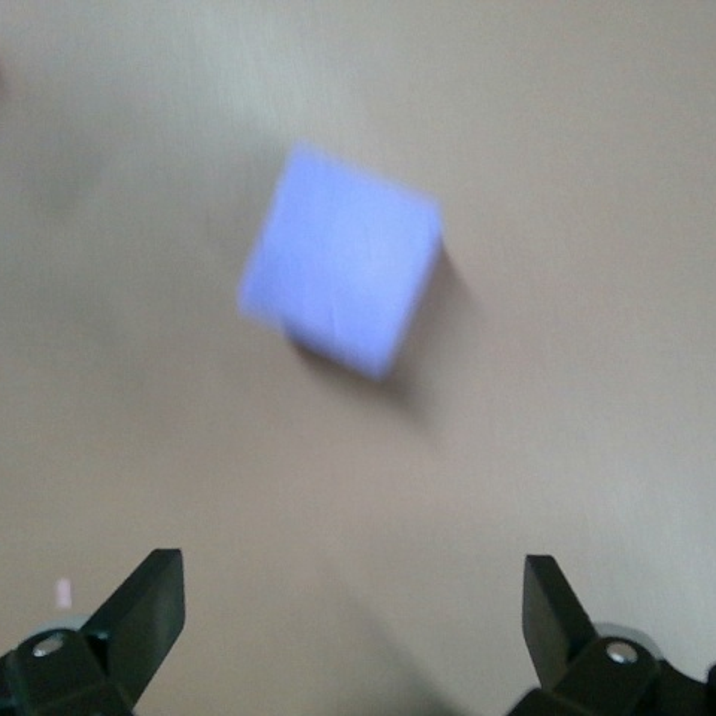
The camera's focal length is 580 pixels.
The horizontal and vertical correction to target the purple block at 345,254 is 0.2in left and 3.8in up.
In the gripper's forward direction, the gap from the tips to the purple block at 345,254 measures 2.1in.
